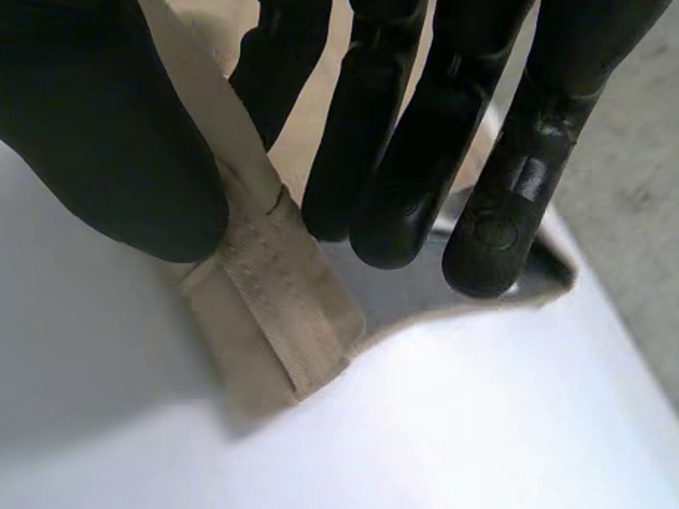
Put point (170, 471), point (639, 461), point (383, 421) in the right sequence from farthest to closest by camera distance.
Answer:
point (639, 461) → point (383, 421) → point (170, 471)

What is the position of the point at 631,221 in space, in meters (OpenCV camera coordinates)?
(0.282, -0.032, 0.579)

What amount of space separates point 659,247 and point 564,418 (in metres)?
0.24

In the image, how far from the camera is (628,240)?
1.906 feet

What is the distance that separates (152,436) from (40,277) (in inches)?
3.19

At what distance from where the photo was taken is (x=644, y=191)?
57.1 centimetres

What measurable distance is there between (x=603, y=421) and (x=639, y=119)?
292 millimetres

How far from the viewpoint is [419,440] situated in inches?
12.72

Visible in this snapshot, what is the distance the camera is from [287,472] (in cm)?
26.4

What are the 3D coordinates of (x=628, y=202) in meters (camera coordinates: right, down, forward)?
(0.278, -0.050, 0.578)

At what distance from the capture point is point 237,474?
24.8 centimetres

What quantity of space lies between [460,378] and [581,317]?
0.659 feet

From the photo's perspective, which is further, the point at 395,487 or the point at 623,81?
the point at 623,81

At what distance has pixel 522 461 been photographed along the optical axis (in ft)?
1.20

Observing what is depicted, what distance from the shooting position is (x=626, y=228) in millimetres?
581

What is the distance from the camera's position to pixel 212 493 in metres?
0.24

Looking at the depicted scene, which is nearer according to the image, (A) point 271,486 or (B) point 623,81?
(A) point 271,486
